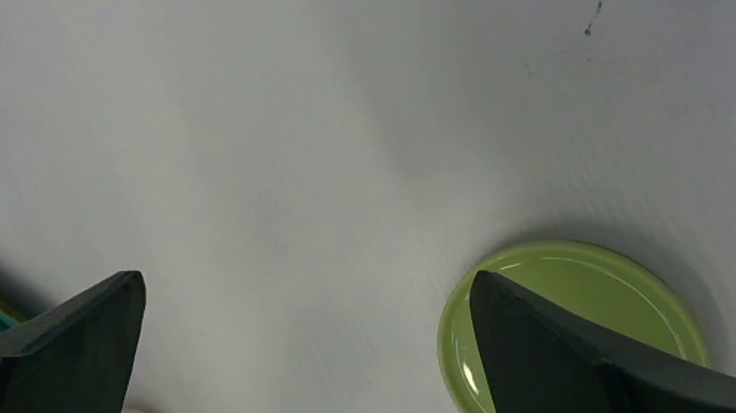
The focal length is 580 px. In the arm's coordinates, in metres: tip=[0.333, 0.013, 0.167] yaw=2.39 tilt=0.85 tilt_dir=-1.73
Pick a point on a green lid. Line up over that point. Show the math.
Green lid: at (591, 281)
Where the gripper would land: (483, 193)
Error right in the picture ≈ 0.051 m
Error up in the picture ≈ -0.034 m
Picture right, in the arm's axes = (cos(yaw), sin(yaw)) = (cos(2.39), sin(2.39)) = (-0.731, 0.683)
Picture up, in the arm's axes = (-sin(yaw), cos(yaw)) = (-0.683, -0.731)
Move = error right · picture right + error up · picture up = 0.051 · (-0.731, 0.683) + (-0.034) · (-0.683, -0.731) = (-0.014, 0.060) m
New position = tip + move = (0.333, 0.013) + (-0.014, 0.060) = (0.319, 0.073) m
Distance to move = √((-0.014)² + 0.060²) = 0.062 m
Lined up before the move (within 0.02 m)? 0.062 ≥ 0.02, so no
